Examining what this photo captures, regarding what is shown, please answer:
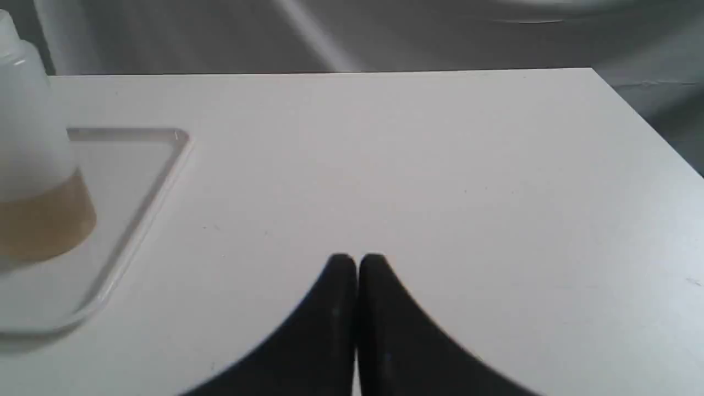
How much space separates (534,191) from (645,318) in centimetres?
15.3

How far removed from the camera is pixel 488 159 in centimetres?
51.0

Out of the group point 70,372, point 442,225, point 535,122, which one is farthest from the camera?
point 535,122

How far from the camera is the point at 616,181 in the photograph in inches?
18.97

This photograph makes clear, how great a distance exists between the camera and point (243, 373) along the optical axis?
2.90 inches

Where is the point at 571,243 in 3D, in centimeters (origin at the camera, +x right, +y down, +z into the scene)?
(17.8, 4.7, 40.3)

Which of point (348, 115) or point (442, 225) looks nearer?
point (442, 225)

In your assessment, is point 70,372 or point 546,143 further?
point 546,143

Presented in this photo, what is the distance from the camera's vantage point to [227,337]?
1.059ft

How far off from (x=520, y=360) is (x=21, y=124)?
350 mm

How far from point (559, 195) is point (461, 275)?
15.4 centimetres

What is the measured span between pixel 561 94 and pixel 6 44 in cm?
59.9

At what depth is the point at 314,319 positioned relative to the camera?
3.63 inches

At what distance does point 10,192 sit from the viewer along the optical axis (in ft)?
1.089

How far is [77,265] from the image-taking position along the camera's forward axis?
0.370 metres

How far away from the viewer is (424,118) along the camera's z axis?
58.1cm

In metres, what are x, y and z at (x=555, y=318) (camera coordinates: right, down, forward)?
(0.139, 0.091, 0.340)

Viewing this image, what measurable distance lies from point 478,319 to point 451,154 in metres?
0.220

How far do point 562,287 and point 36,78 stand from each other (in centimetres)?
38.7

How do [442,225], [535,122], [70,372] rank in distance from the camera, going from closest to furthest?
[70,372] < [442,225] < [535,122]

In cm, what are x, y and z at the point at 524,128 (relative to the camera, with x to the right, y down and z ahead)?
(19.7, -6.6, 56.8)

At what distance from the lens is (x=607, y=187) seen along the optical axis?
0.472m

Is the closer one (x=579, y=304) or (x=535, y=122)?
(x=579, y=304)
